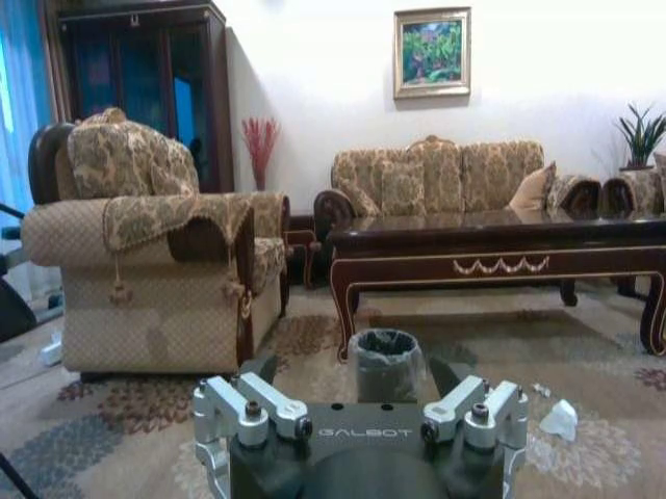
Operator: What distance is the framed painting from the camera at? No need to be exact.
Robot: 3406 millimetres
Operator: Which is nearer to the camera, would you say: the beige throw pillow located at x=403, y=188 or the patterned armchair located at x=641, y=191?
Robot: the patterned armchair
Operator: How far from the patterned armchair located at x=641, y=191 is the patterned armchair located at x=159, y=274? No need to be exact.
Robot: 2975 millimetres
